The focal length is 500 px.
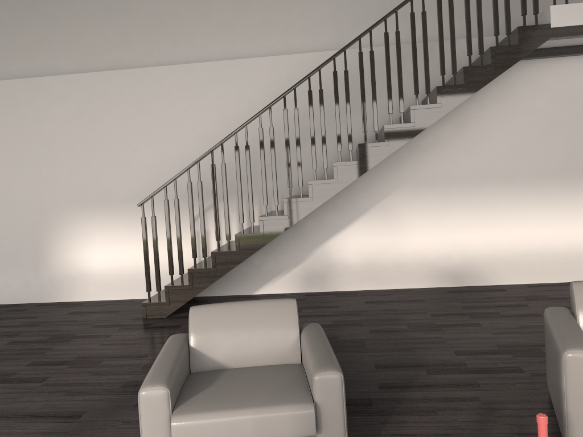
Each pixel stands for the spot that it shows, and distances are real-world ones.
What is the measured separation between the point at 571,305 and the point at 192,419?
2.29m

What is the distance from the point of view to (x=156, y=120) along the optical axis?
21.4 feet

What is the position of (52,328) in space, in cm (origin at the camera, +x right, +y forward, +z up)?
(-258, 545, -139)

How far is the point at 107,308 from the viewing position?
6.19m

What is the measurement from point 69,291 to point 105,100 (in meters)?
2.58

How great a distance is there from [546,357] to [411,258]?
3.23m

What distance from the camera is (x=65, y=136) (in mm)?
6652

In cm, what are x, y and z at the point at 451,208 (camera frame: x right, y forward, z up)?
(196, 617, -12)

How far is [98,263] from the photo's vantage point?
6.67 m

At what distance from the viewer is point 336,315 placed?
523cm

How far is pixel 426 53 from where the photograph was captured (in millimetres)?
5172

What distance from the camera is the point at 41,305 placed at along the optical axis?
6.63 metres

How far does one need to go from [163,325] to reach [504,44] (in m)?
4.74

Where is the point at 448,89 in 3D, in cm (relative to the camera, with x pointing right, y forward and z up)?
(160, 516, 112)

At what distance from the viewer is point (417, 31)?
7.10 meters

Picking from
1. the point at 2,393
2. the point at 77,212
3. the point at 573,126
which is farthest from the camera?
the point at 77,212

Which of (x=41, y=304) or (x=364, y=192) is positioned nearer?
(x=364, y=192)

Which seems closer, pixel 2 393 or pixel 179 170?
pixel 2 393

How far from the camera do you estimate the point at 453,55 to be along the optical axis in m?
5.14

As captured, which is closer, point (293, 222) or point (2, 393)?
point (2, 393)

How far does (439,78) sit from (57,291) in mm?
5648

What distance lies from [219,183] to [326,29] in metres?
2.75

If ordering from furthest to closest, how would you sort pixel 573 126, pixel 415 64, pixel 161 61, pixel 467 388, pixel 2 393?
1. pixel 161 61
2. pixel 573 126
3. pixel 415 64
4. pixel 2 393
5. pixel 467 388
